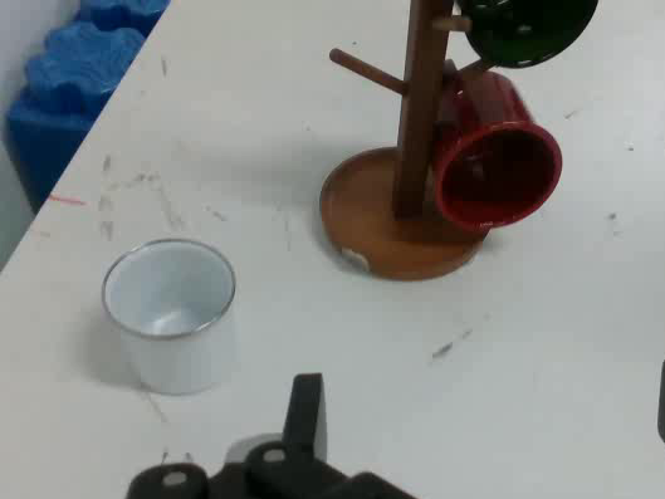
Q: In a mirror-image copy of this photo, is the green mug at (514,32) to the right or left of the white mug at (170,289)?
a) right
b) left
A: b
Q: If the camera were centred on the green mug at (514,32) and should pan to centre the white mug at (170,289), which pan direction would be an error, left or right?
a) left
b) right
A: b
